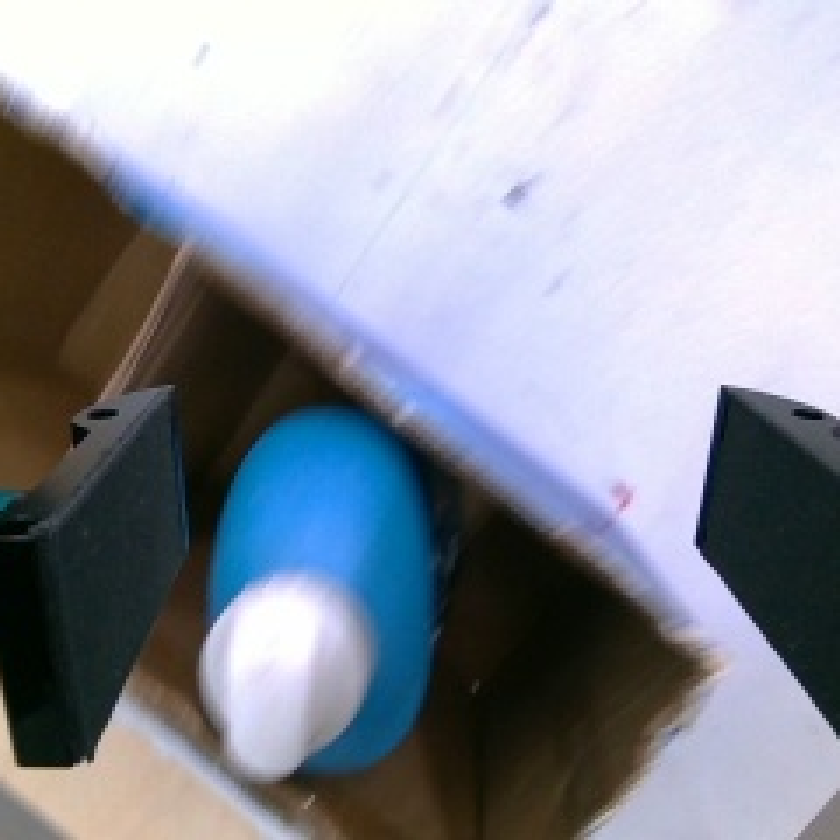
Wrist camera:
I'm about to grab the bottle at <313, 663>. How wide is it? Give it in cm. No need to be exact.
5cm.
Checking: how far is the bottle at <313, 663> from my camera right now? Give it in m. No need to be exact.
0.14m.
